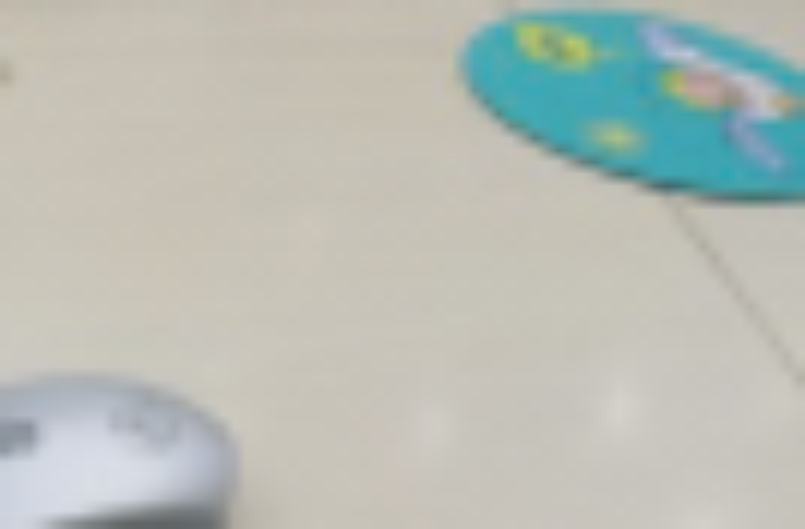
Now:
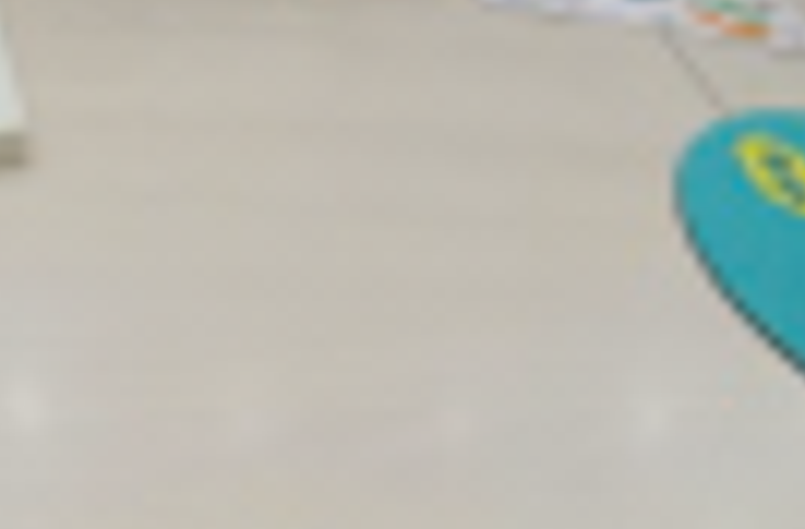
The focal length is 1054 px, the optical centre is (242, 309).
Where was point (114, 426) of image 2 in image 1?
[71, 198]
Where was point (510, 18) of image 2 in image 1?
out of view
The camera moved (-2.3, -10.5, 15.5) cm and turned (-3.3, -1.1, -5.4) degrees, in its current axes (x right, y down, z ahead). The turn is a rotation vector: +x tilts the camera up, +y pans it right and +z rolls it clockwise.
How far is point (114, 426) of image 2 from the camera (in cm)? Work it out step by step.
Match in image 1: (71, 198)
Lens distortion: small
Without the rotation = (71, 198) rotated by (3.3, 1.1, 5.4) degrees = (104, 122)
Parallax in y = 122 − 426 = -304 px
Pixels from centre = 122 − 309 = -187 px
Depth = (focal length × move down − pixels from centre × move ahead) / parallax = (1054 × (-10.5) − (-187) × 15.5) / (-304) = (-11067 − (-2898.5)) / (-304) = -8168.5 / (-304) = 26.9 cm
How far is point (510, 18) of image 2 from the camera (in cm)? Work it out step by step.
Match in image 1: out of view, so can't triangulate
Depth ≈ 48.2 cm
